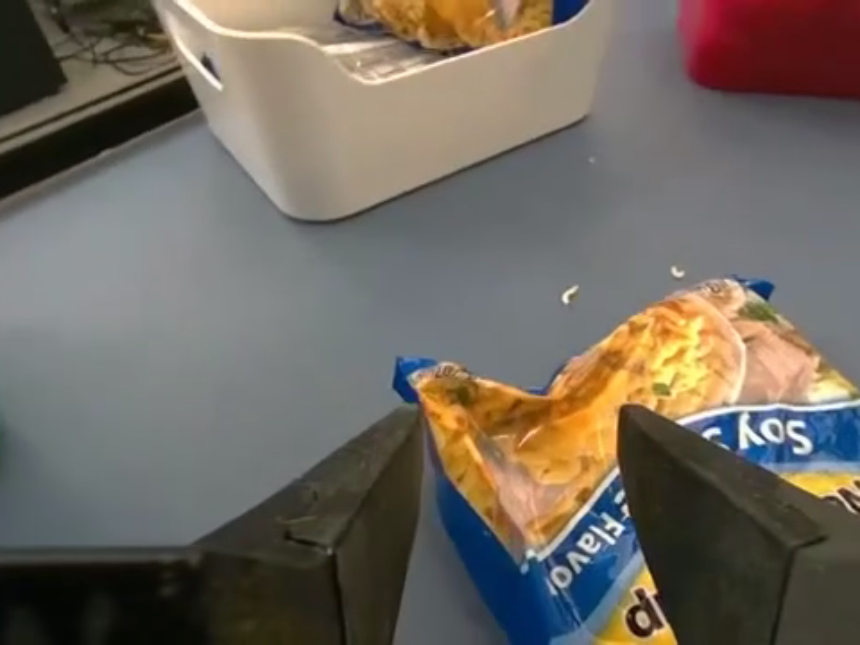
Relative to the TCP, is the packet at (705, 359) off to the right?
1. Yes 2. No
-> 1. Yes
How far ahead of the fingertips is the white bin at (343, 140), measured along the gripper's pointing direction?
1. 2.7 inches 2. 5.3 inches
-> 2. 5.3 inches
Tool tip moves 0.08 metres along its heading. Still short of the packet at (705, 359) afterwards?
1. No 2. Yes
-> 1. No
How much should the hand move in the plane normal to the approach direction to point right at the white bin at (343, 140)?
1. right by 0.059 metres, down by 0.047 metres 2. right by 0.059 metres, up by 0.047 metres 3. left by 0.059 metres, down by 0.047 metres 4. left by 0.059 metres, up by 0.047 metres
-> 4. left by 0.059 metres, up by 0.047 metres
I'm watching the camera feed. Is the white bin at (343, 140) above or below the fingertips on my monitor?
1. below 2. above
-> 2. above
